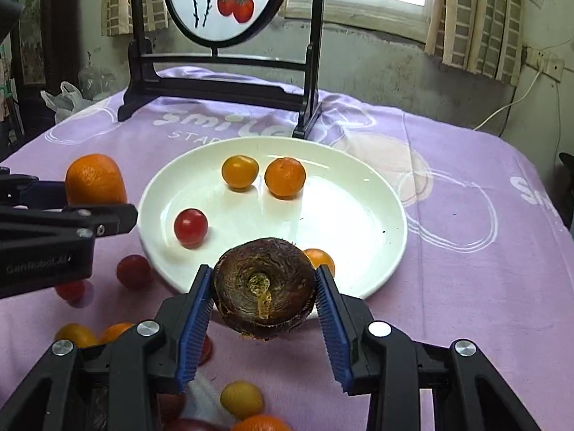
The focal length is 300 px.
**What's the actual width across the red tomato seen at <191, 227>?
(A) 3.1 cm
(B) 4.6 cm**
(A) 3.1 cm

**How far away from the viewer does the red tomato seen at <191, 227> sit?
(A) 15.0 cm
(B) 41.5 cm
(C) 9.0 cm
(D) 25.0 cm**
(D) 25.0 cm

**Estimate the true distance between the orange seen at <94, 177> and the red tomato seen at <191, 227>.
(A) 6.3 cm
(B) 2.1 cm
(C) 11.1 cm
(D) 3.6 cm**
(C) 11.1 cm

**closest to cam between the dark brown round fruit seen at <263, 286> and the orange seen at <94, 177>?
(A) the orange
(B) the dark brown round fruit**
(B) the dark brown round fruit

